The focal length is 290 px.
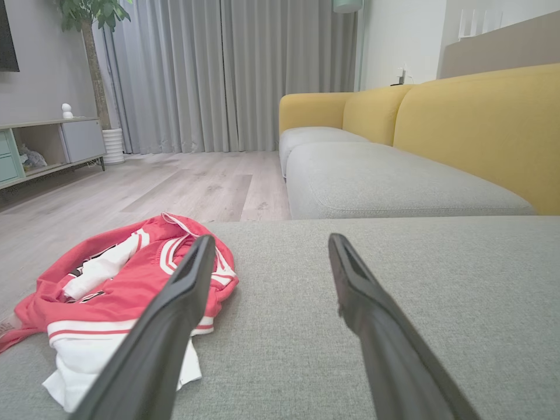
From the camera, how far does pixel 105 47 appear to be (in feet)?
11.280

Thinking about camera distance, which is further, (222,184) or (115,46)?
(115,46)

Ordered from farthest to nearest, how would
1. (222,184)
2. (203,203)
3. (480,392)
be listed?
(222,184), (203,203), (480,392)

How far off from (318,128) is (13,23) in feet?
8.698

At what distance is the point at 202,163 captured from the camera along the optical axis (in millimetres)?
3140

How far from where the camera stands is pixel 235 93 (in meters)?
3.667

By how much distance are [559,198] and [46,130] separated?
10.053ft

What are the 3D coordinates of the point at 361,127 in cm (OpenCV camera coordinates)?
(63.2, -64.3, 225.6)

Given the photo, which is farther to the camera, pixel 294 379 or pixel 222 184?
pixel 222 184

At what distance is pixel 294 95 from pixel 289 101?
0.095 m

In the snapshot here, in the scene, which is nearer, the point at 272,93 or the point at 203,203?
the point at 203,203

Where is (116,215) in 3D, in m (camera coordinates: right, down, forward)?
(-0.952, 0.031, 1.613)

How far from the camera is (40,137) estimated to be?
222.9 cm

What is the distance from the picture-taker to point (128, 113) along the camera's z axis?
12.119ft

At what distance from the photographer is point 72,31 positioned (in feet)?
9.288

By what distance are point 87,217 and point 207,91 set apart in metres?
2.593

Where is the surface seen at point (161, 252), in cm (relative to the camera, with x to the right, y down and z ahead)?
(-14.9, 5.4, 34.9)

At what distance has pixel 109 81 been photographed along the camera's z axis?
11.674 feet

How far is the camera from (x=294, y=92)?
3683 mm

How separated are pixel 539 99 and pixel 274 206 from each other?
1.253m

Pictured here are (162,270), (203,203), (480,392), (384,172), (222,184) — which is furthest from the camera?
(222,184)

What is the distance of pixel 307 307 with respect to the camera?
0.893 ft

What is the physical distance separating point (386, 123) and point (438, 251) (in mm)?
1587
